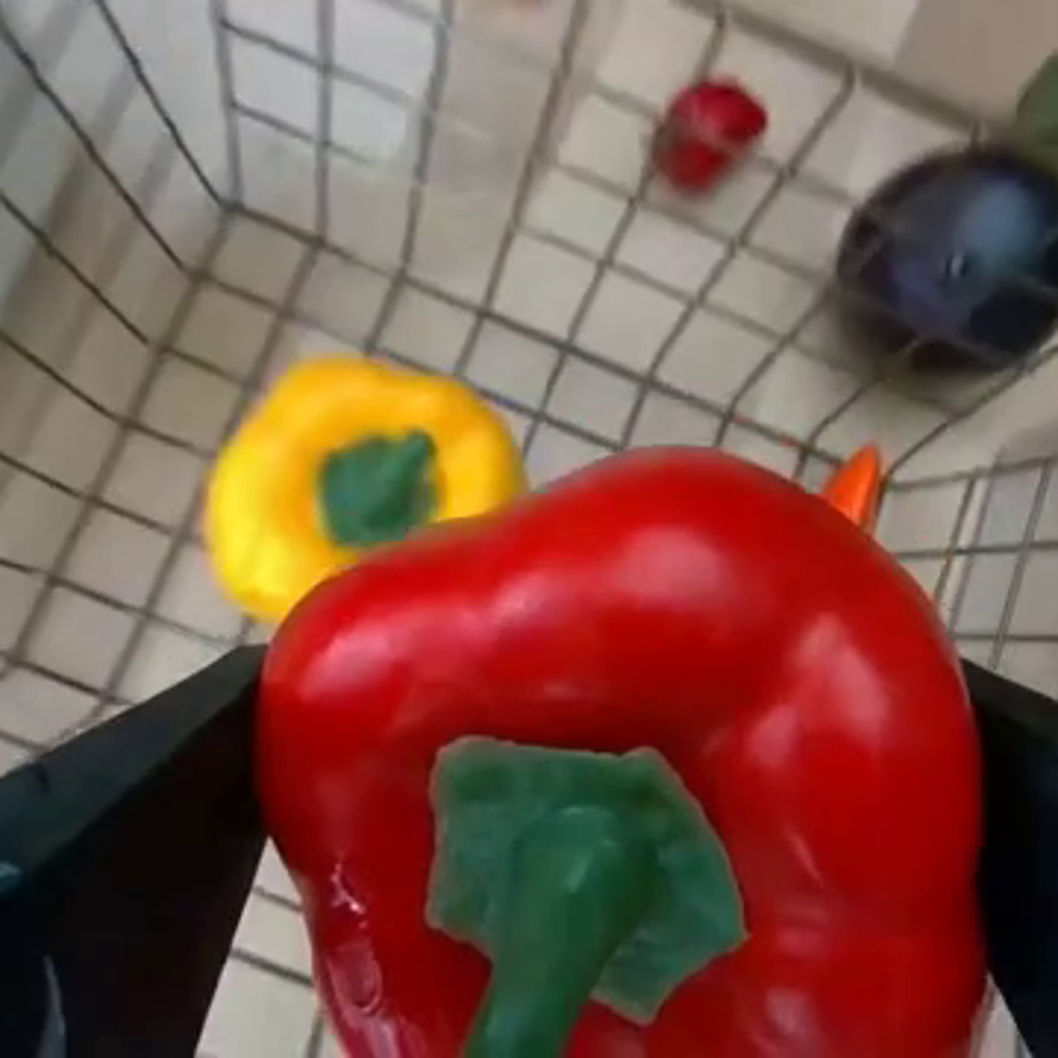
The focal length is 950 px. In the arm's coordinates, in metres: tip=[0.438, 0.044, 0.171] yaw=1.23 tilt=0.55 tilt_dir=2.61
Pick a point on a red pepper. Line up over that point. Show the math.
Red pepper: at (621, 733)
Where the gripper would land: (596, 705)
Error right in the picture ≈ -0.004 m
Error up in the picture ≈ -0.003 m
Picture right, in the arm's axes = (cos(yaw), sin(yaw)) = (cos(1.23), sin(1.23)) = (0.334, 0.942)
Picture up, in the arm's axes = (-sin(yaw), cos(yaw)) = (-0.942, 0.334)
Move = error right × picture right + error up × picture up = -0.004 × (0.334, 0.942) + (-0.003) × (-0.942, 0.334) = (0.001, -0.005) m
Goal = tip + move = (0.438, 0.044) + (0.001, -0.005) = (0.439, 0.039) m
Distance to move = √(0.001² + (-0.005)²) = 0.005 m
Already lined up (within 0.02 m)? 0.005 < 0.02, so yes
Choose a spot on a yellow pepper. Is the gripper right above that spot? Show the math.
Yellow pepper: at (360, 483)
Where the gripper would land: (596, 705)
Error right in the picture ≈ -0.033 m
Error up in the picture ≈ 0.051 m
Picture right, in the arm's axes = (cos(yaw), sin(yaw)) = (cos(1.23), sin(1.23)) = (0.334, 0.942)
Picture up, in the arm's axes = (-sin(yaw), cos(yaw)) = (-0.942, 0.334)
Move = error right × picture right + error up × picture up = -0.033 × (0.334, 0.942) + 0.051 × (-0.942, 0.334) = (-0.059, -0.014) m
Goal = tip + move = (0.438, 0.044) + (-0.059, -0.014) = (0.379, 0.030) m
Distance to move = √((-0.059)² + (-0.014)²) = 0.061 m
Lined up (within 0.02 m)? 0.061 ≥ 0.02, so no
